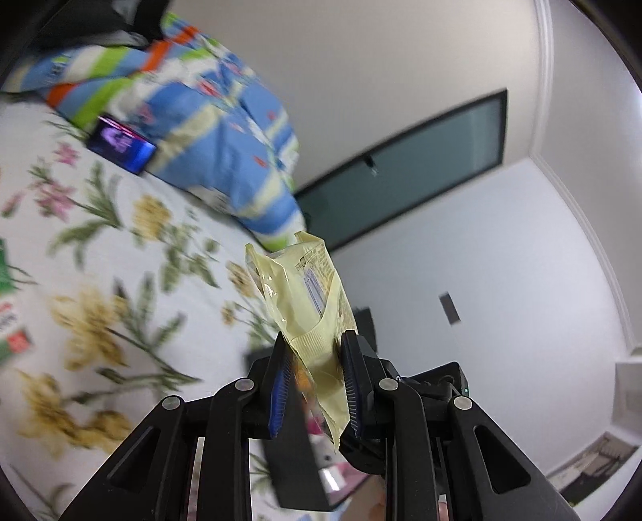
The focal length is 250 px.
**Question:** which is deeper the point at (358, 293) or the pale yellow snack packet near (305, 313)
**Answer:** point at (358, 293)

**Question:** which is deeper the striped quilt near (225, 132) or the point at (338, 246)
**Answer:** point at (338, 246)

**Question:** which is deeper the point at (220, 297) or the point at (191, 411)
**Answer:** point at (220, 297)

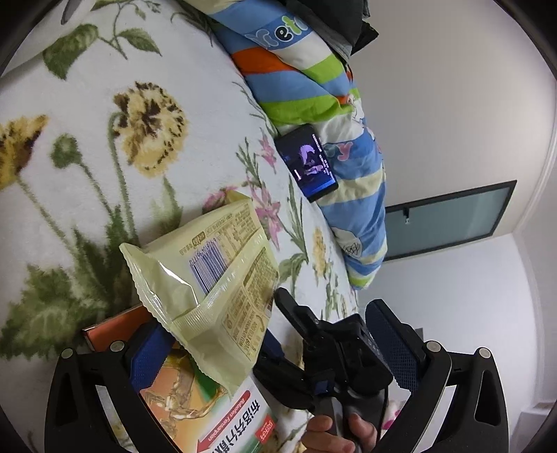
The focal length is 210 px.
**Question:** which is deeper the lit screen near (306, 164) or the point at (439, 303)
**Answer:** point at (439, 303)

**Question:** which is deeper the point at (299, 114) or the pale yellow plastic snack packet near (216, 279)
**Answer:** point at (299, 114)

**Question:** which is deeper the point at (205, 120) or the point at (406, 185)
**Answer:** point at (406, 185)

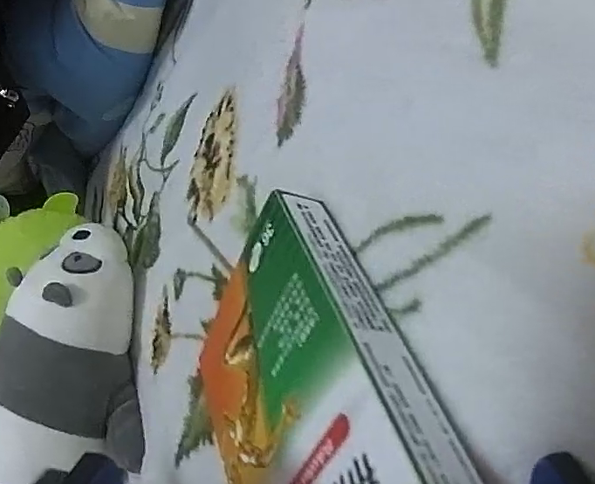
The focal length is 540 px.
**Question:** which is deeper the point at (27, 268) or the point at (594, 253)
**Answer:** point at (27, 268)

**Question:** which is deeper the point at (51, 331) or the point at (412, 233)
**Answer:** point at (51, 331)

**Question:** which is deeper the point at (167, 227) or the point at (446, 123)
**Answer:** point at (167, 227)

